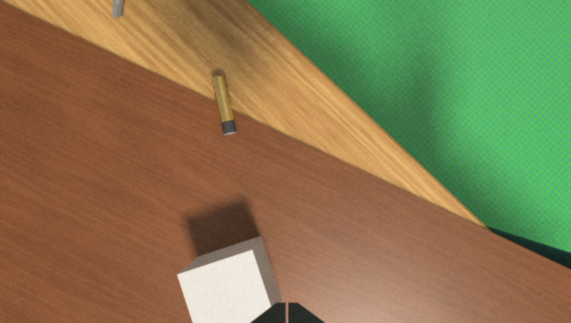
Q1. For the log: distance between the battery at column 223, row 105 and the cube at column 229, row 284, in cm? Format: JSON
A1. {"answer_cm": 12.9}

Q2. closest to cam between the surface at column 155, row 99 and the cube at column 229, row 284? Format: JSON
A2. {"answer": "cube at column 229, row 284"}

Q3. Report the depth value at the battery at column 223, row 105. (in cm) Format: JSON
A3. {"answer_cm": 29.9}

